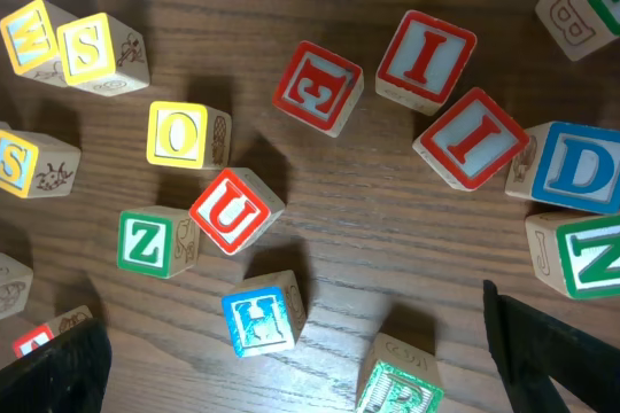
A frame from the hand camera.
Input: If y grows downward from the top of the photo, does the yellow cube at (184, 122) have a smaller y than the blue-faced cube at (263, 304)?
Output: yes
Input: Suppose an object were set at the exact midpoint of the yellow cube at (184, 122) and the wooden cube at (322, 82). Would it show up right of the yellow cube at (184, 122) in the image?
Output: yes
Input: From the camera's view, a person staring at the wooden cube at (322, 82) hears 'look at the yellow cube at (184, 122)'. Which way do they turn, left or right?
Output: left
